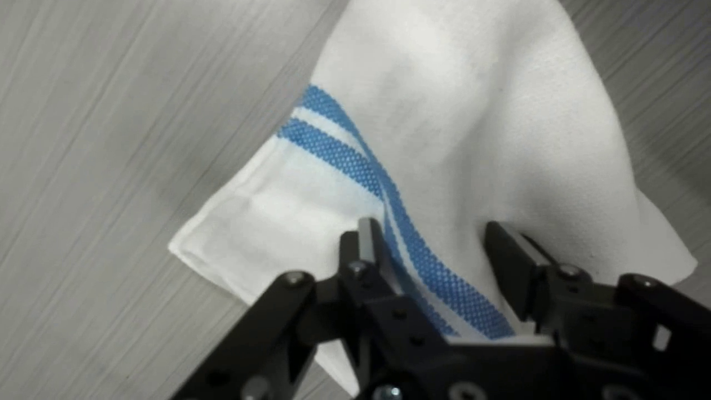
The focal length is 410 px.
Estimate the distance that separates pixel <562, 220> and pixel <654, 55>. In meters, please. Answer: 0.066
Pick the nearer of pixel <572, 288> and pixel <104, 219>. Answer: pixel <572, 288>
Which is the more faraway one, pixel <216, 157> or pixel <562, 220>? Answer: pixel <216, 157>
how far away is pixel <435, 20> from the camera in this shot
In meters, please. Answer: 0.133
the depth at pixel <561, 254> in meters? Answer: 0.153
Looking at this photo, what's the depth of pixel <654, 55> in meters? Answer: 0.144
Distance between pixel <572, 288> and pixel <104, 219> please
In meters, please. Answer: 0.193
